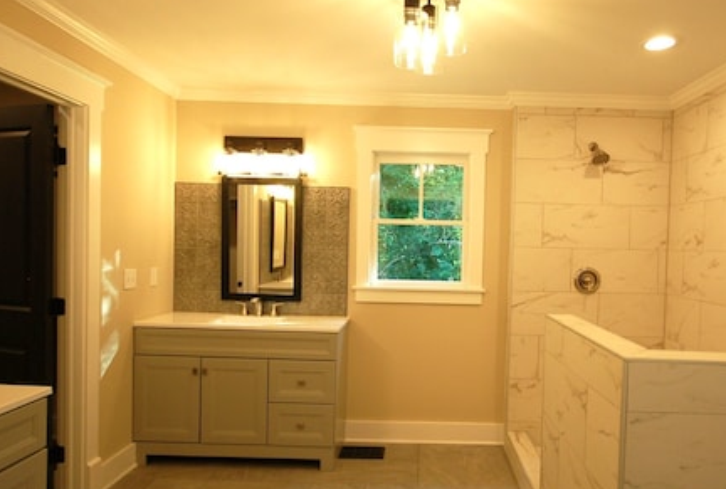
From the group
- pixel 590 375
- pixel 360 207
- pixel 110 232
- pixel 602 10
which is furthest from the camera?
pixel 360 207

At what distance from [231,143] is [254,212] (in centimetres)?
51

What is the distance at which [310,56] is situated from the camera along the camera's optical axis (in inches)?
104

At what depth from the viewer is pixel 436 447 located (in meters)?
3.09

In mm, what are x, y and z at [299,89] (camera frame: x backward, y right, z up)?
(-3244, -414, 1081)

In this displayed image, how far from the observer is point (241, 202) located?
3322mm

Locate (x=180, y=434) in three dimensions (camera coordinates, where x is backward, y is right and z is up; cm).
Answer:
(-294, -111, -119)

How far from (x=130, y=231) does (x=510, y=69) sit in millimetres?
2497

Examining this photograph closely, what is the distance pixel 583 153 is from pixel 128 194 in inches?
116

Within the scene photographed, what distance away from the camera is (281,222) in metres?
3.30

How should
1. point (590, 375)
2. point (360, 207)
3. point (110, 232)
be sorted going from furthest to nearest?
1. point (360, 207)
2. point (110, 232)
3. point (590, 375)

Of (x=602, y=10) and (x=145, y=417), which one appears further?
(x=145, y=417)

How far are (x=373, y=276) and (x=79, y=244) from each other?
1.73 m

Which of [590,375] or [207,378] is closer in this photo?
[590,375]

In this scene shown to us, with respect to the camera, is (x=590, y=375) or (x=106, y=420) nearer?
(x=590, y=375)

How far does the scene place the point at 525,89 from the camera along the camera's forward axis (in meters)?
2.92

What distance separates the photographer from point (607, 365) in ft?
4.40

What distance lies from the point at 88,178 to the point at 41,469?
4.73ft

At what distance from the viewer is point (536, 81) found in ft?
9.06

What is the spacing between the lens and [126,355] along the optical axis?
115 inches

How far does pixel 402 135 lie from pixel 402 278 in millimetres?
1045

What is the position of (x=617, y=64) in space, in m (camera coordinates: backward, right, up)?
(-2.42, 1.48, 1.04)

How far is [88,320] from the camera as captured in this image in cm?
258
